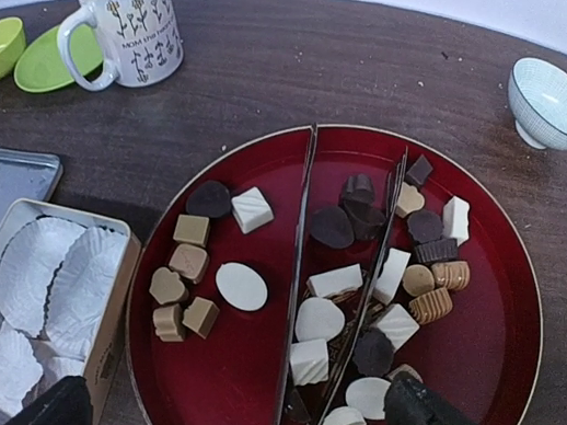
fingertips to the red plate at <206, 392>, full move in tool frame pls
left: 0.7 inches, down: 4.8 inches and forward: 3.7 inches
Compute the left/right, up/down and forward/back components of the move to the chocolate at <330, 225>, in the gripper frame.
right: 2.7 inches, down: 1.3 inches and forward: 6.6 inches
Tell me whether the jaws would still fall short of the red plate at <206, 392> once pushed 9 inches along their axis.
no
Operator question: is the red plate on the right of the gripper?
no
